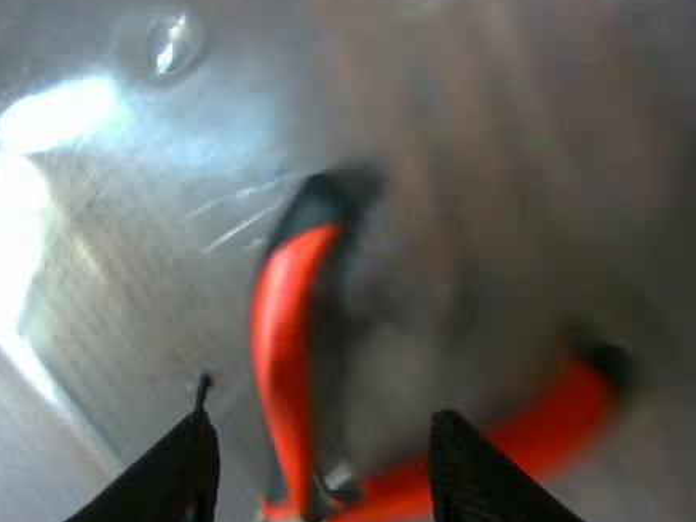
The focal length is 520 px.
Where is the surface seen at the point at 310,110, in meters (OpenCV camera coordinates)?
(-0.009, -0.034, 0.118)

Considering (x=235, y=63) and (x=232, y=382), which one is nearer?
(x=235, y=63)

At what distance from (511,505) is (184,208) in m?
0.094

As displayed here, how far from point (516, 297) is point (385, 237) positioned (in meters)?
0.035

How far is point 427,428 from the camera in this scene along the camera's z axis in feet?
0.448

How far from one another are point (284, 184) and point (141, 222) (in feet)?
0.122

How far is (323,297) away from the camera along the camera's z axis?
0.419ft

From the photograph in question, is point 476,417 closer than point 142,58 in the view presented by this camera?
No

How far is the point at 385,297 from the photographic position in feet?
0.421

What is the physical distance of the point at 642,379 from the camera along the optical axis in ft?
0.437

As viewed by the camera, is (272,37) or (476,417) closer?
(272,37)

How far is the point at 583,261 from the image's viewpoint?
0.411ft

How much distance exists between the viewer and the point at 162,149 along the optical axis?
12.0 cm

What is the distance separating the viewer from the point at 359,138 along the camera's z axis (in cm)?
11.9

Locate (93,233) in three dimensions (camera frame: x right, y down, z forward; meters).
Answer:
(-0.063, -0.007, 0.126)

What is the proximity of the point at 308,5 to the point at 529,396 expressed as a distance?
4.25 inches

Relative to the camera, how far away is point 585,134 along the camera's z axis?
11.8cm

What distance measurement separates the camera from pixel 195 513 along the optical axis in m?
0.082

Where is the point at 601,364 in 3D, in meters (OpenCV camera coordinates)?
(0.063, 0.026, 0.132)

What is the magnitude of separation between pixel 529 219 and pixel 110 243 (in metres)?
0.101

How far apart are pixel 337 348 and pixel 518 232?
0.052 metres
